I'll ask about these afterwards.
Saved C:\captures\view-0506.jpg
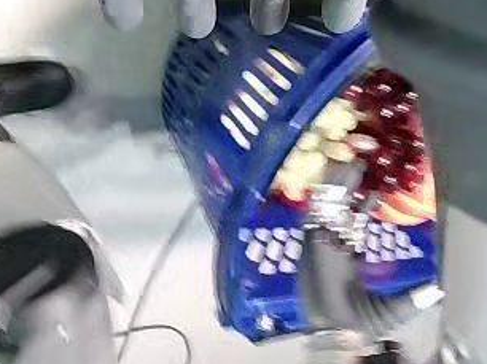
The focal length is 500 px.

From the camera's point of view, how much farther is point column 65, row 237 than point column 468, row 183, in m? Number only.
0.241
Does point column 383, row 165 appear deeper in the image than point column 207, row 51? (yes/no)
yes
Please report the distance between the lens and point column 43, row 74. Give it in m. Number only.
0.554
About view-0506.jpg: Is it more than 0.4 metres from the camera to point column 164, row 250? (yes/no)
yes
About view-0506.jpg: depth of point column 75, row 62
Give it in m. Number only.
0.603
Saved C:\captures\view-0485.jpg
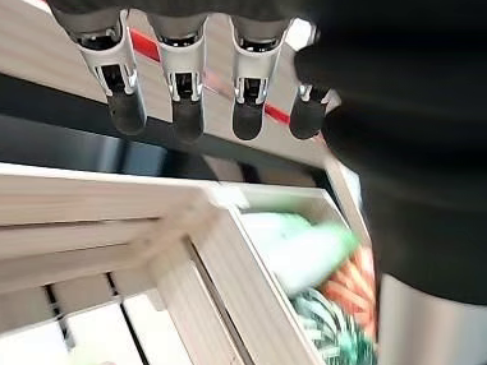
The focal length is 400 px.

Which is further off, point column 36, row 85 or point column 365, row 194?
point column 36, row 85
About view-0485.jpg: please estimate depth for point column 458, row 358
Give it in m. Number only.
0.067
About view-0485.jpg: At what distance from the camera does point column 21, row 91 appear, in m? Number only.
0.221
